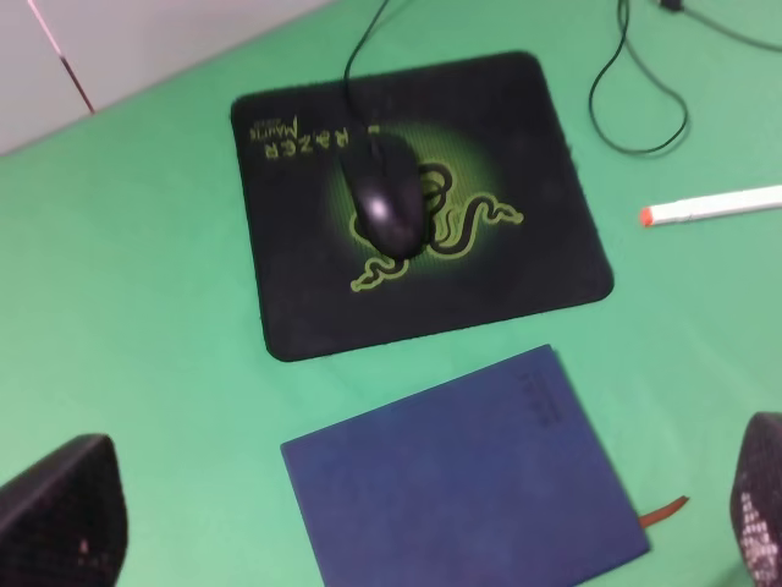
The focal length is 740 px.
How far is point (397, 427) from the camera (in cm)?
52.8
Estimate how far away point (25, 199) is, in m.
0.608
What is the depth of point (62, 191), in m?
0.612
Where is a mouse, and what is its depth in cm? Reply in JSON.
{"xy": [379, 162], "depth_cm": 59.3}
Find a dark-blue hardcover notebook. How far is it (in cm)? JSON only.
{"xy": [477, 482], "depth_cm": 51.7}
